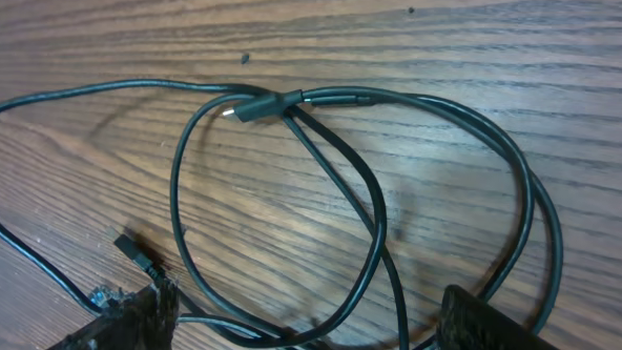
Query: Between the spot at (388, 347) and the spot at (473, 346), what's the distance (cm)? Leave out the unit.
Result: 10.0
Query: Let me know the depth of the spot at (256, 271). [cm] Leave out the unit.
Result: 19.2
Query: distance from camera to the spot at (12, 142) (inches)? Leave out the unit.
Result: 10.9
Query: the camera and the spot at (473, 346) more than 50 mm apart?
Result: yes
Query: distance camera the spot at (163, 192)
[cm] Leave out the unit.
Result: 21.8
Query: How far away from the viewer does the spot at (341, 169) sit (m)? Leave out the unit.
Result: 0.176
